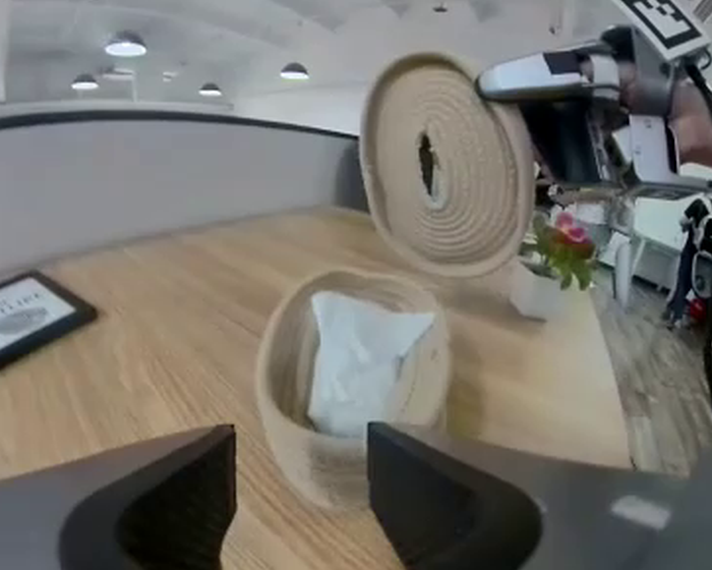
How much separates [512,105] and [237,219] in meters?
0.674

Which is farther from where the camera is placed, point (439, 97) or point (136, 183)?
point (136, 183)

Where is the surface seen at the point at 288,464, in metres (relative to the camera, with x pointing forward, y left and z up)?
(0.146, 0.035, -0.100)

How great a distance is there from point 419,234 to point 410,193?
0.141 feet

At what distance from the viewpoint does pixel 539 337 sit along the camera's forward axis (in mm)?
392

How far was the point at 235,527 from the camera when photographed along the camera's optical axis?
0.133 m

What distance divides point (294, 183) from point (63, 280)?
2.226 ft

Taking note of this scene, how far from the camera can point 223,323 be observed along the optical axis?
311mm

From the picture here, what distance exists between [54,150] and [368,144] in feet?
1.733

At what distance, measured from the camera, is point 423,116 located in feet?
0.844

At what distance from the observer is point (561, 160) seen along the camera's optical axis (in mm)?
232

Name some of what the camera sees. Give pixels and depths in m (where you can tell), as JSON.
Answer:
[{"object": "box", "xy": [351, 364]}, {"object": "lid", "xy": [441, 168], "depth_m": 0.269}]

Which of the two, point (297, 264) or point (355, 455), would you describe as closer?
point (355, 455)

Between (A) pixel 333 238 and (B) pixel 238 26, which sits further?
(B) pixel 238 26

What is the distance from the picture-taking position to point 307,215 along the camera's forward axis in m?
0.856

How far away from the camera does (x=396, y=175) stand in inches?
11.73

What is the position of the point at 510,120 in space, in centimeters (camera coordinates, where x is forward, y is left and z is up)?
(20.7, -12.3, 12.6)

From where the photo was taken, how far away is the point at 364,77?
4.845 meters
